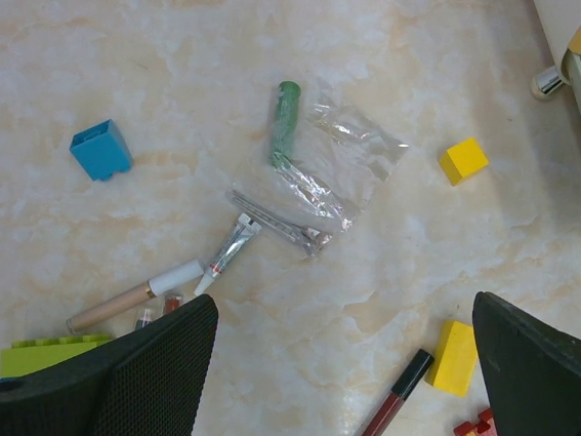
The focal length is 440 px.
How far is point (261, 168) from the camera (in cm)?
35.5
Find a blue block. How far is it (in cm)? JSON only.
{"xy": [99, 151], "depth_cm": 32.7}
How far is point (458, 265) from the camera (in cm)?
35.2
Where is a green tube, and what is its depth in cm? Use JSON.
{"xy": [290, 89], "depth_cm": 35.1}
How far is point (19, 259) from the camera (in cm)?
33.6
